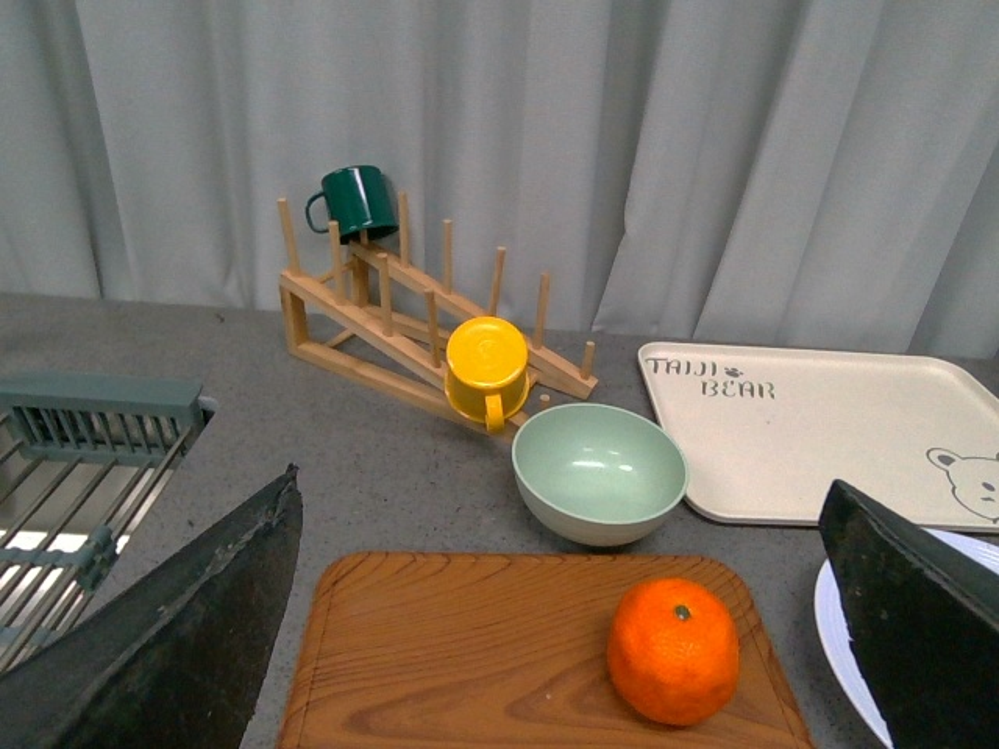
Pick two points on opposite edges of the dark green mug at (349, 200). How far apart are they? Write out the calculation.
Actual span ≈ 7.4 cm
Edge pixels: (345, 169), (355, 240)
Span in pixels = √((355 - 345)² + (240 - 169)²) = 72 px
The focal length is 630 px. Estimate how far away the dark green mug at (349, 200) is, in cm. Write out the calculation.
Distance = focal length × actual span / span in pixels = 630 × 7.4 / 72 = 64.8 cm
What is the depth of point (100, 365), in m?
0.656
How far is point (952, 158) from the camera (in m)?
0.639
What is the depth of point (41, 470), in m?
0.593
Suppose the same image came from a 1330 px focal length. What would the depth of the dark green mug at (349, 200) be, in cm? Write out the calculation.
Distance = focal length × actual span / span in pixels = 1330 × 7.4 / 72 = 136.7 cm
